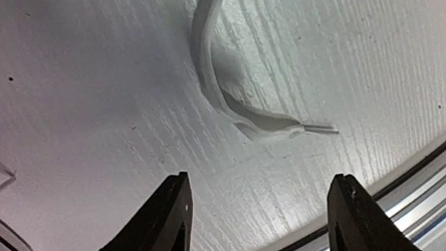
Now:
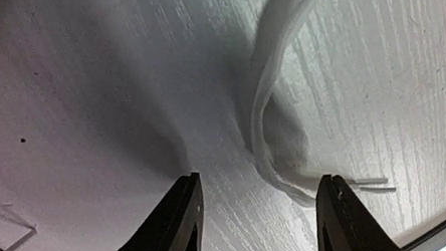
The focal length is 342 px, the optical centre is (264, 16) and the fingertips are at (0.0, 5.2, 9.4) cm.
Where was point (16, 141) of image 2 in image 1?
[4, 80]
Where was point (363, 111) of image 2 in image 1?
[297, 52]
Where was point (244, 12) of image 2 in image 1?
out of view
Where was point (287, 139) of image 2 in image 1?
[233, 73]
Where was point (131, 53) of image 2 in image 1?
out of view
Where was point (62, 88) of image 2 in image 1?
[48, 27]
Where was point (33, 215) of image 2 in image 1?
[15, 161]
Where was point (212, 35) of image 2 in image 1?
out of view
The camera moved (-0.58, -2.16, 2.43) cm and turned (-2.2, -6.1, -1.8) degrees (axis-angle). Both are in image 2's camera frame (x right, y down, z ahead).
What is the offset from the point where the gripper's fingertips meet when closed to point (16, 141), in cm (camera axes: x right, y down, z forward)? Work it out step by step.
In image 1: (4, 80)
Lens distortion: too large to triangulate
Depth by eye ~ 7.9 cm
Right of the camera ~ -7.4 cm
Down from the camera ~ 3.7 cm
Offset = (right, down, depth) - fingertips = (-7.4, 3.7, 7.9) - (0.0, 5.2, 9.4) = (-7.4, -1.5, -1.5) cm
Would closing now pinch that exact spot? no
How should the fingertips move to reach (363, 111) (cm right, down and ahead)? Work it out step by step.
In image 1: (297, 52)
Lens distortion: small
Corrected for the turn = (297, 52) rotated by (2.2, 6.1, 1.8) degrees = (333, 41)
Parallax in y = 41 - 111 = -70 px
Pixels from centre = 41 - 16 = 25 px
Depth = (focal length * move down - pixels from centre * move ahead) / parallax = (342 * (-2.16) - 25 * 2.43) / (-70) = (-738.72 - 60.75) / (-70) = -799.47 / (-70) = 11.4 cm
Right of the camera ~ 3.5 cm
Down from the camera ~ 3.4 cm
Offset = (right, down, depth) - fingertips = (3.5, 3.4, 11.4) - (0.0, 5.2, 9.4) = (3.5, -1.8, 2.0) cm
Would closing now pinch that exact spot? no
